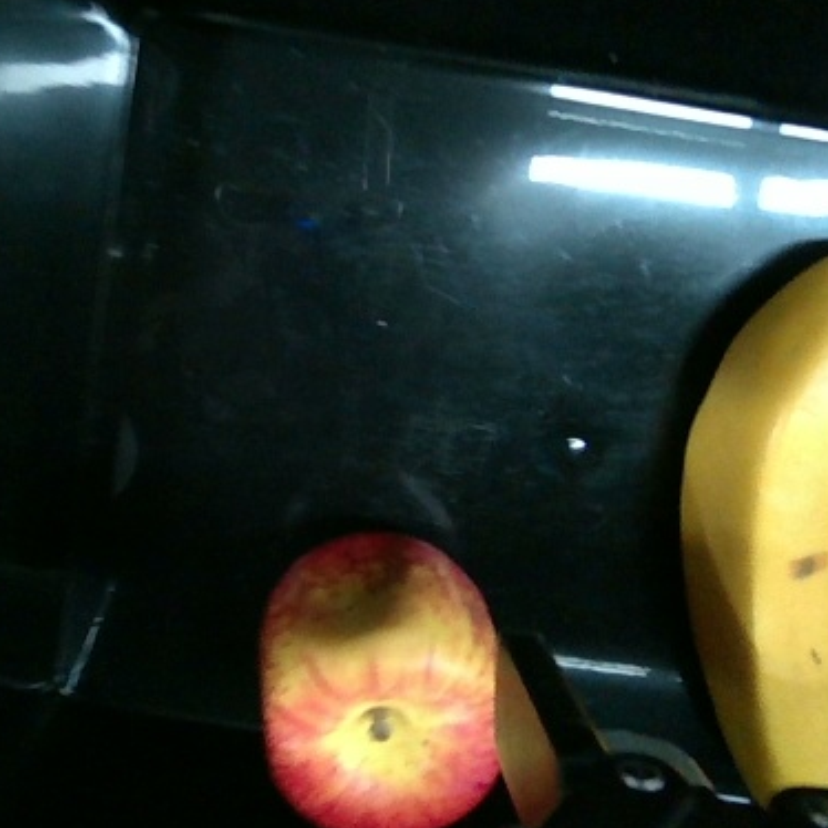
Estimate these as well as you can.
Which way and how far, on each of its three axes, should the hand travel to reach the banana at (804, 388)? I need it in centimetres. right by 14.1 / up by 4.8 / forward by 6.0
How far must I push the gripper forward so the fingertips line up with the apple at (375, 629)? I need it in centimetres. 4.3
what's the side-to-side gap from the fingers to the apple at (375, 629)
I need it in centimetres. right by 2.9
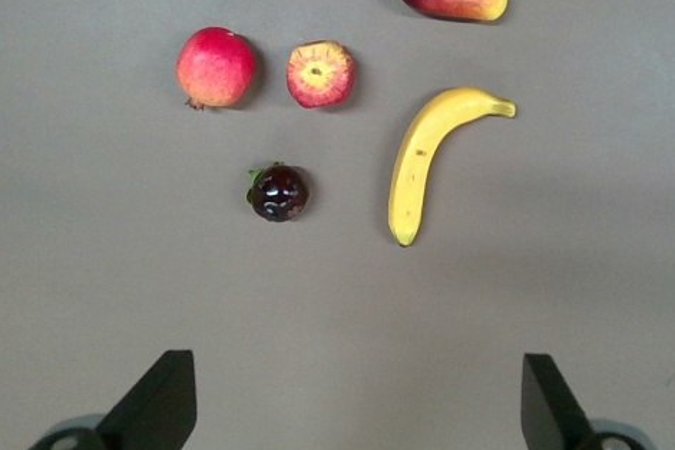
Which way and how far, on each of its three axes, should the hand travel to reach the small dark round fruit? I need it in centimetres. left by 10.9 / up by 0.3 / forward by 41.4
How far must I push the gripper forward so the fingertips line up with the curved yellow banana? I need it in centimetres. 41.6
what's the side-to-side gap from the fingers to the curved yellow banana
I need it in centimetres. right by 8.2
